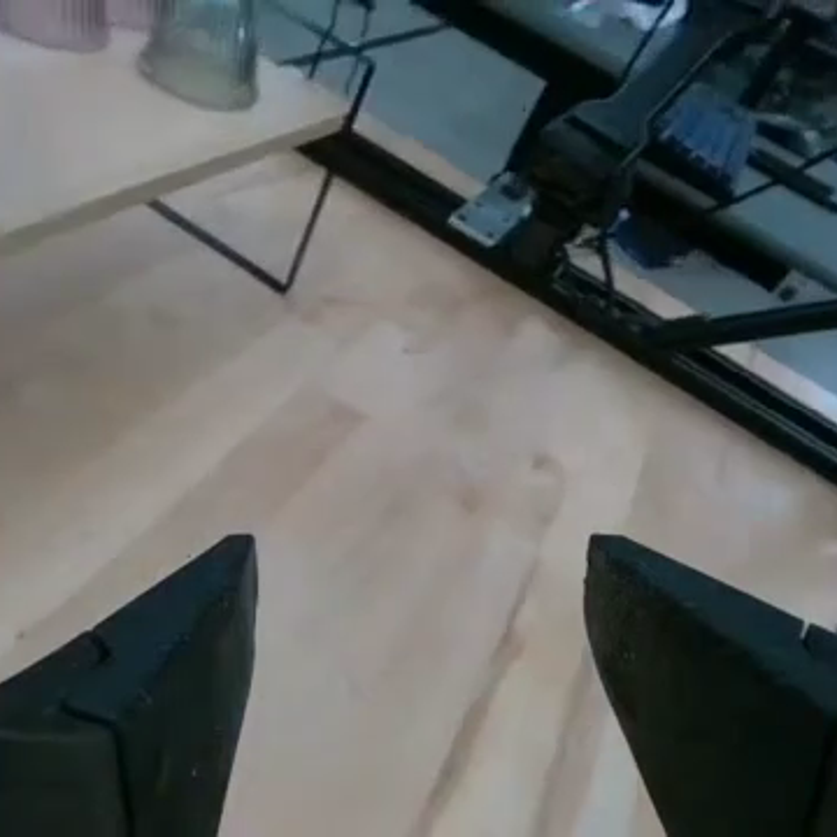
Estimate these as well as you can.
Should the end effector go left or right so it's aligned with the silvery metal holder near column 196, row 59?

Relative to my fingers, the silvery metal holder near column 196, row 59 is on my left.

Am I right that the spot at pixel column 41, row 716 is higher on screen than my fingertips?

No.

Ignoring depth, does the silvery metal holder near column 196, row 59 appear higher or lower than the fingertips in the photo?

The silvery metal holder near column 196, row 59 is higher in the photo.

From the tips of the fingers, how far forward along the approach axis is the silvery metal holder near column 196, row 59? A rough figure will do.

The remaining forward travel before the fingers are even with the silvery metal holder near column 196, row 59 is 35 cm.

